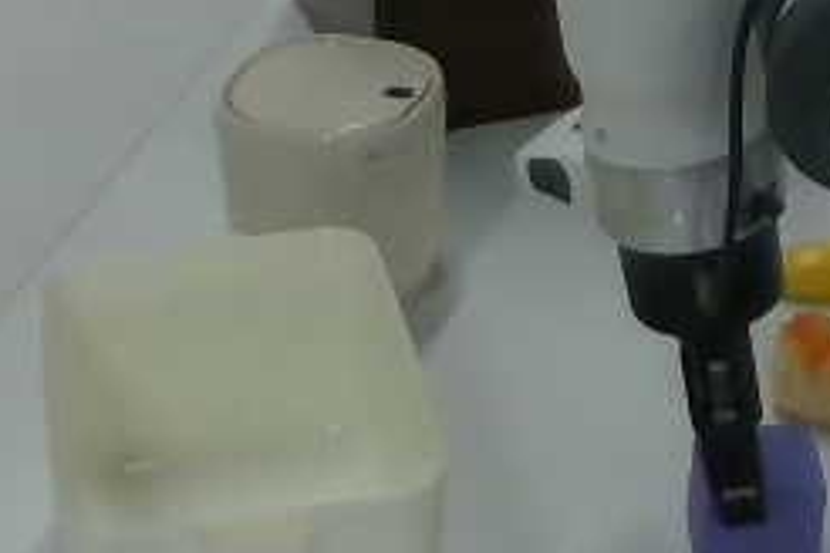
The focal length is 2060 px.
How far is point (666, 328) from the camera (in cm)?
96.6
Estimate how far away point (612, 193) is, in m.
0.93
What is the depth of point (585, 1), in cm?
86.3
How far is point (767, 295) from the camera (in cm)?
95.7
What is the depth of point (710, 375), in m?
0.97
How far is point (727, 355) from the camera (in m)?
0.96
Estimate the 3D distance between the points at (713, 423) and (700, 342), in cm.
3.9
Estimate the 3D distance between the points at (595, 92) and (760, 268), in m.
0.12
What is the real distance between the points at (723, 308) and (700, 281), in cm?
1.8
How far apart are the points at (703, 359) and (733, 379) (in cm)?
1.7
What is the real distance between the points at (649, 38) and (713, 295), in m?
0.14
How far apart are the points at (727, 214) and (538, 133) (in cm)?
11.6
